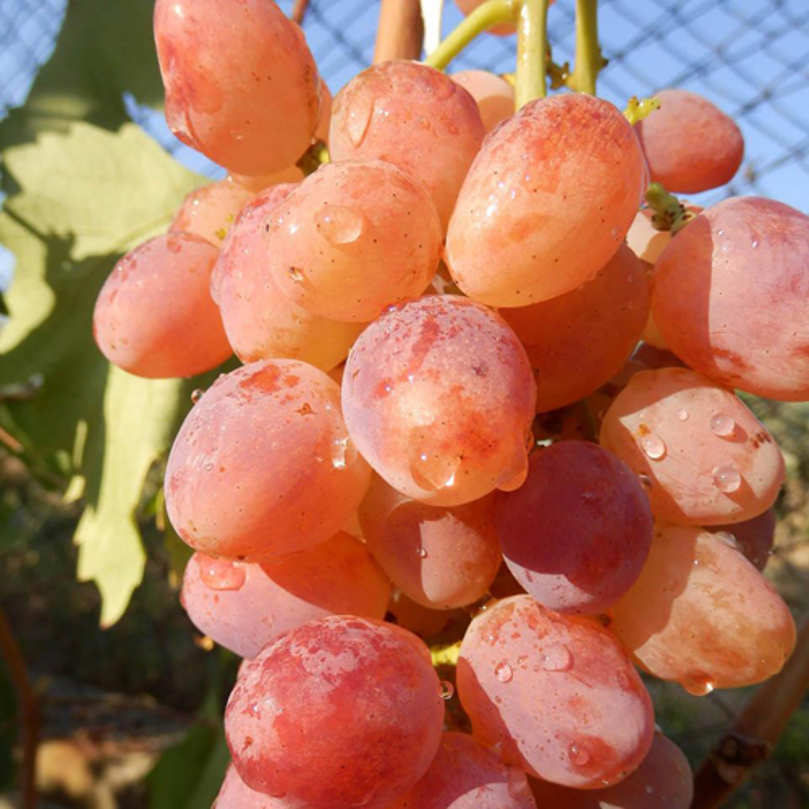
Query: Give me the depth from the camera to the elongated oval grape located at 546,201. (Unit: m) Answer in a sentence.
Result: The distance from the camera to the elongated oval grape located at 546,201 is 0.144 m.
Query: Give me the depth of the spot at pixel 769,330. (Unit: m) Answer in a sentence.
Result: The distance from the camera to the spot at pixel 769,330 is 0.156 m.
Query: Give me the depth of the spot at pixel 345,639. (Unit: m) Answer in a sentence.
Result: The distance from the camera to the spot at pixel 345,639 is 0.149 m.
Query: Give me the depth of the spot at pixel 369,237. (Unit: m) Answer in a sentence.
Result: The distance from the camera to the spot at pixel 369,237 is 0.150 m.
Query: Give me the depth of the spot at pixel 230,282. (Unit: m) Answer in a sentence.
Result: The distance from the camera to the spot at pixel 230,282 is 0.168 m.
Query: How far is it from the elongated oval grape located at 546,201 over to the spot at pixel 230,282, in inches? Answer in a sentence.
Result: The real-world distance between the elongated oval grape located at 546,201 and the spot at pixel 230,282 is approximately 1.9 in.
